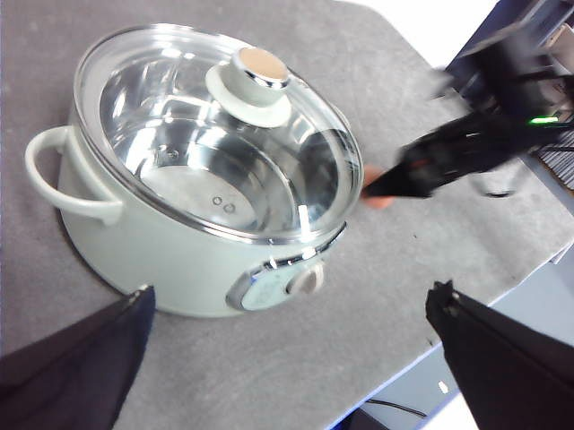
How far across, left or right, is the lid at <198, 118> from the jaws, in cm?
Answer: Roughly 9.6 cm left.
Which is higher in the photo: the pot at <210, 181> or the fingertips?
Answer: In the photo, the pot at <210, 181> appears higher than the fingertips.
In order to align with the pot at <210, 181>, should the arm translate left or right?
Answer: That's left.
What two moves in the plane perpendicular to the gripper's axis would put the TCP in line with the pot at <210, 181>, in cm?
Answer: Shift 9.4 cm left and 5.3 cm down.
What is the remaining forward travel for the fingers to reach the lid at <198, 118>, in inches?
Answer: It's 12.1 in.
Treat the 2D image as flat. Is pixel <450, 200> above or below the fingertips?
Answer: Pixel <450, 200> appears above the fingertips in the 2D image.
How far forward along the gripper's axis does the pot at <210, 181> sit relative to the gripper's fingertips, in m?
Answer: Approx. 0.328 m.
